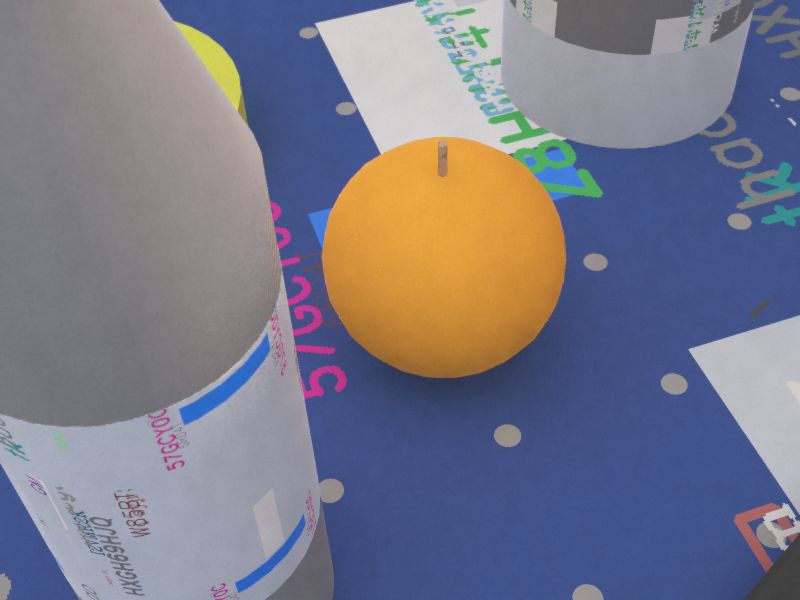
Operator: Are the camera and point <329, 315> separated by more than 40 cm?
1: No
2: Yes
Robot: 1
Operator: Can you tell how far point <193, 357> is from the camera?
1: 16.8 cm
2: 9.1 cm
Robot: 1
Operator: Can you tell how far point <235, 492> is from the camera?
1: 10.1 cm
2: 19.8 cm
Robot: 2
Operator: Please report the distance between the lens and point <482, 244>.
1: 27.4 cm
2: 47.3 cm
3: 81.7 cm
4: 141.1 cm
Robot: 1
